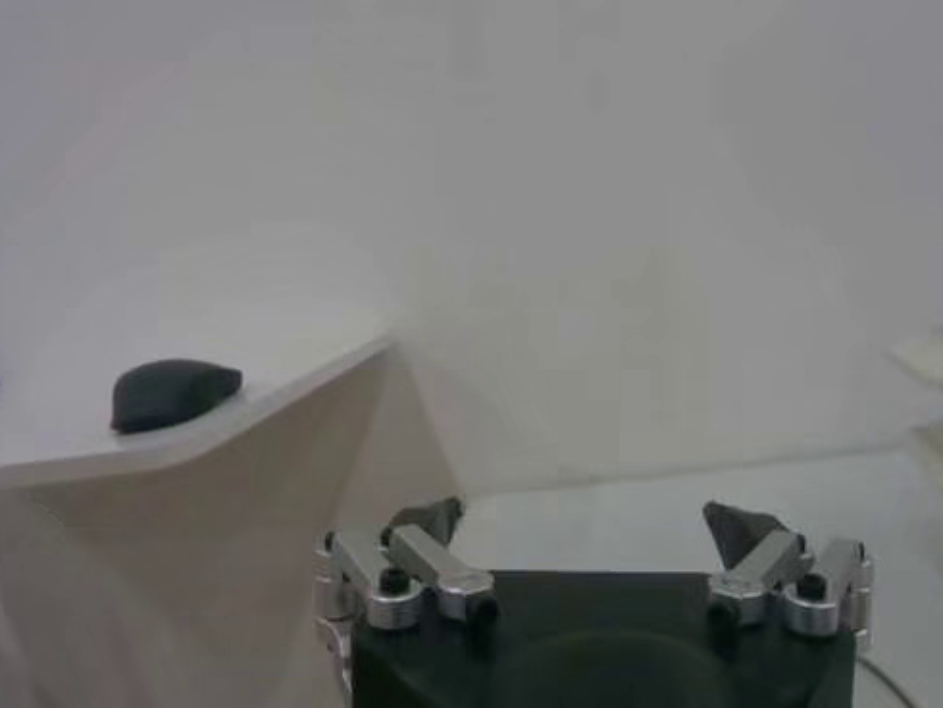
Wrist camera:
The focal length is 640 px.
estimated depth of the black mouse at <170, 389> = 43.6 cm
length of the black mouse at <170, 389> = 9.0 cm
